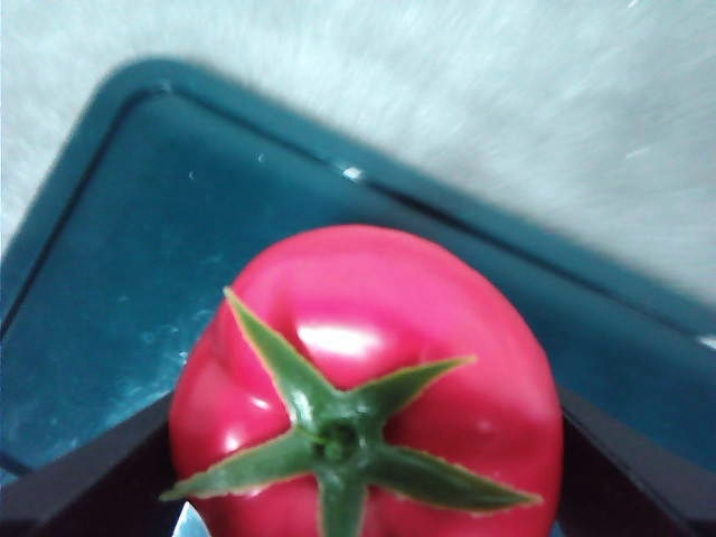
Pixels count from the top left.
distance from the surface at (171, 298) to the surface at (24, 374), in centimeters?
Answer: 5.6 cm
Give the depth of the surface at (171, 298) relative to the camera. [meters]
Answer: 0.173 m
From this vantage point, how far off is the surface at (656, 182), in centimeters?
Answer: 17.5 cm
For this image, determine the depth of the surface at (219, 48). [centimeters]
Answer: 18.4 cm
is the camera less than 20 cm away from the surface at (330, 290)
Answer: Yes
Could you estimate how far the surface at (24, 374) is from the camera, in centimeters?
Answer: 17.1 cm
